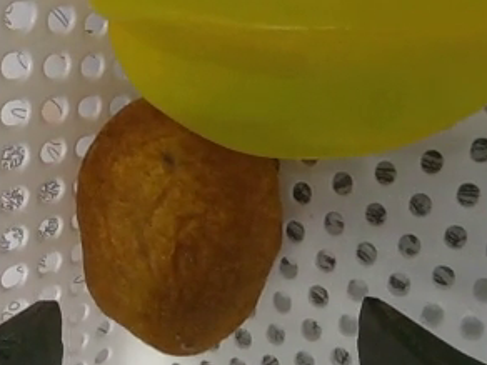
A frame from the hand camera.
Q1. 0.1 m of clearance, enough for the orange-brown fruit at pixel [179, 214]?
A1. yes

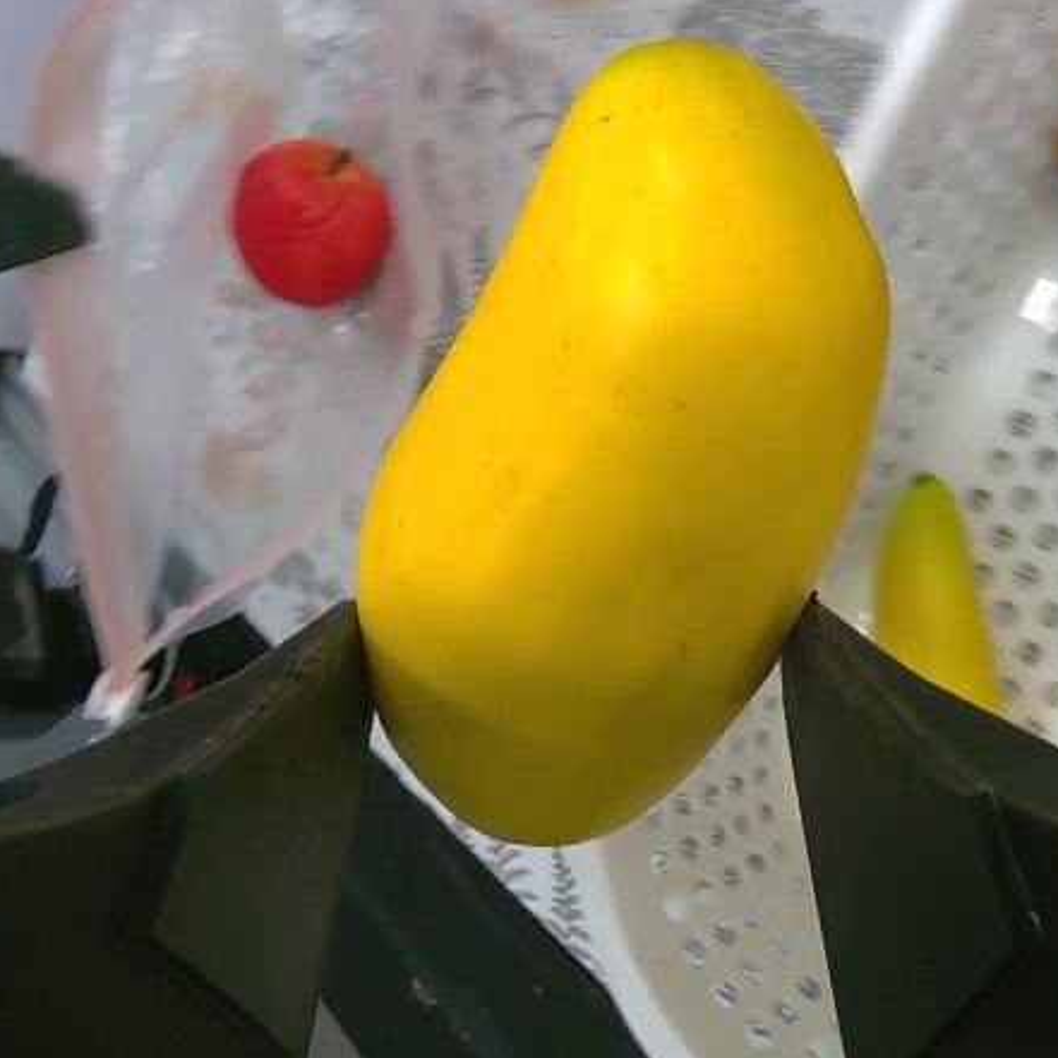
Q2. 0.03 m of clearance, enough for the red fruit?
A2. no

